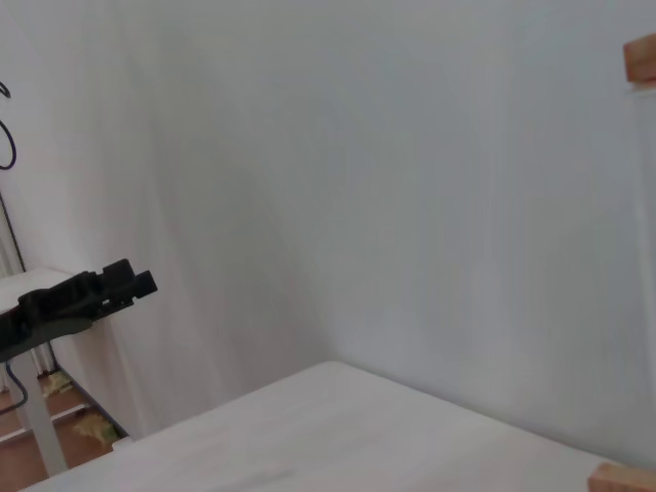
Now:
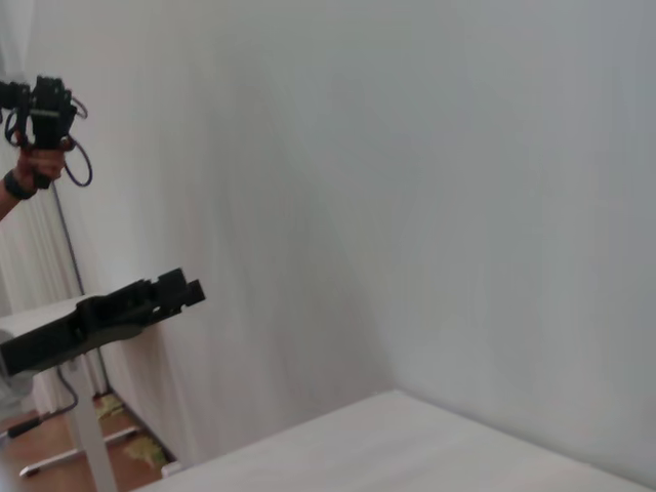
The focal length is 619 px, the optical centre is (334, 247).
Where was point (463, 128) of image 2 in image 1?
[394, 106]
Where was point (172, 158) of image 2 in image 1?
[111, 132]
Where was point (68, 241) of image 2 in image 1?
[7, 217]
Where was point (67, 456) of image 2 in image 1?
[15, 436]
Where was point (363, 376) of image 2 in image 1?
[305, 350]
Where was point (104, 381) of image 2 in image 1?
[51, 360]
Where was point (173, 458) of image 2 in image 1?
[124, 434]
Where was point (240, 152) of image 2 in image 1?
[179, 127]
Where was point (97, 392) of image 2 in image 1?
[45, 370]
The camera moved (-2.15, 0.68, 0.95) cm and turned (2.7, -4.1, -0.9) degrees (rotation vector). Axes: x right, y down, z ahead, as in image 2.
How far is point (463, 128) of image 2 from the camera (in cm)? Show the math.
Match in image 1: (394, 106)
Lens distortion: small
With the camera's turn undone = (394, 106) rotated by (-2.7, 4.1, 0.9) degrees = (440, 136)
Disparity in x = 440 - 463 = -23 px
Pixels from centre = 440 - 334 = 106 px
Depth = (focal length * move right - pixels from centre * move ahead) / disparity = (619 * (-2.15) - 106 * 0.95) / (-23) = (-1330.85 - 100.7) / (-23) = -1431.55 / (-23) = 62.2 cm
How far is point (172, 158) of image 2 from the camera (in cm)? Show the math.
Match in image 1: (111, 132)
Lens distortion: small
With the camera's turn undone = (111, 132) rotated by (-2.7, 4.1, 0.9) degrees = (163, 161)
Disparity in x = 163 - 172 = -9 px, too small to triangulate
Depth by eye: about 138.1 cm
